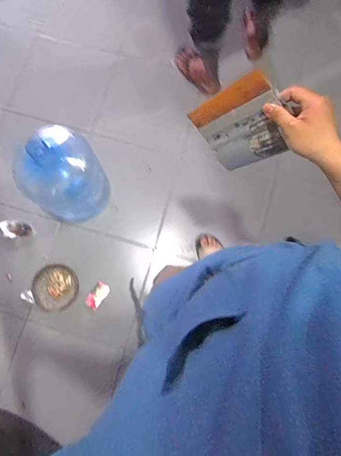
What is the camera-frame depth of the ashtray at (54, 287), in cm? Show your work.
Opposite edges: (30, 287), (79, 287)
Real span parallel to the image plane: about 18.8 cm
Span in pixels = 79 - 30 = 49 px
Focal length: about 320 px
Depth = focal length * real span / span in pixels = 320 * 18.8 / 49 = 122.8 cm
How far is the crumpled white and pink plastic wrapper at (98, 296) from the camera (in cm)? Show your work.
Opposite edges: (106, 284), (88, 307)
Real span parallel to the image plane: about 11.4 cm
Span in pixels = sqrt((106 - 88)^2 + (307 - 284)^2) = 29 px
Depth = focal length * real span / span in pixels = 320 * 11.4 / 29 = 125.8 cm
